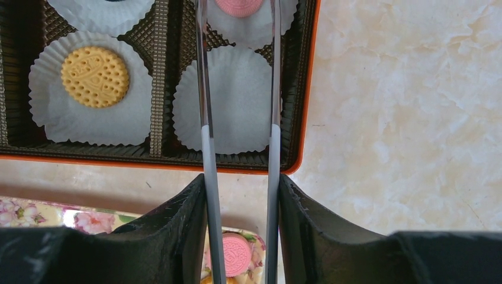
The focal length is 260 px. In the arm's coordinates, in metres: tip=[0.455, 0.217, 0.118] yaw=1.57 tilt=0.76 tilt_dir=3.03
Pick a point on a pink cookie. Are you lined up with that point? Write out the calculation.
Pink cookie: at (235, 245)
Spot straight below the gripper: (239, 165)
Error right in the picture ≈ 0.000 m
Error up in the picture ≈ -0.090 m
Picture right, in the arm's axes = (cos(yaw), sin(yaw)) = (cos(1.57), sin(1.57)) = (0.001, 1.000)
Picture up, in the arm's axes = (-sin(yaw), cos(yaw)) = (-1.000, 0.001)
Move = error right * picture right + error up * picture up = 0.000 * (0.001, 1.000) + (-0.090) * (-1.000, 0.001) = (0.090, 0.000) m
New position = tip + move = (0.455, 0.217) + (0.090, 0.000) = (0.545, 0.217) m
Distance to move = sqrt(0.090^2 + 0.000^2) = 0.090 m
Lined up (within 0.02 m)? 0.090 >= 0.02, so no
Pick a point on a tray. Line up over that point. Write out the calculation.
Tray: at (34, 26)
Spot straight below the gripper: (239, 165)
Error right in the picture ≈ -0.152 m
Error up in the picture ≈ 0.101 m
Picture right, in the arm's axes = (cos(yaw), sin(yaw)) = (cos(1.57), sin(1.57)) = (0.001, 1.000)
Picture up, in the arm's axes = (-sin(yaw), cos(yaw)) = (-1.000, 0.001)
Move = error right * picture right + error up * picture up = -0.152 * (0.001, 1.000) + 0.101 * (-1.000, 0.001) = (-0.101, -0.152) m
New position = tip + move = (0.455, 0.217) + (-0.101, -0.152) = (0.354, 0.065) m
Distance to move = sqrt((-0.101)^2 + (-0.152)^2) = 0.182 m
Lined up already (within 0.02 m)? 0.182 >= 0.02, so no
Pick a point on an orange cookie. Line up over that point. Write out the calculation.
Orange cookie: at (95, 76)
Spot straight below the gripper: (239, 165)
Error right in the picture ≈ -0.113 m
Error up in the picture ≈ 0.066 m
Picture right, in the arm's axes = (cos(yaw), sin(yaw)) = (cos(1.57), sin(1.57)) = (0.001, 1.000)
Picture up, in the arm's axes = (-sin(yaw), cos(yaw)) = (-1.000, 0.001)
Move = error right * picture right + error up * picture up = -0.113 * (0.001, 1.000) + 0.066 * (-1.000, 0.001) = (-0.066, -0.113) m
New position = tip + move = (0.455, 0.217) + (-0.066, -0.113) = (0.389, 0.104) m
Distance to move = sqrt((-0.066)^2 + (-0.113)^2) = 0.131 m
Lined up already (within 0.02 m)? 0.131 >= 0.02, so no
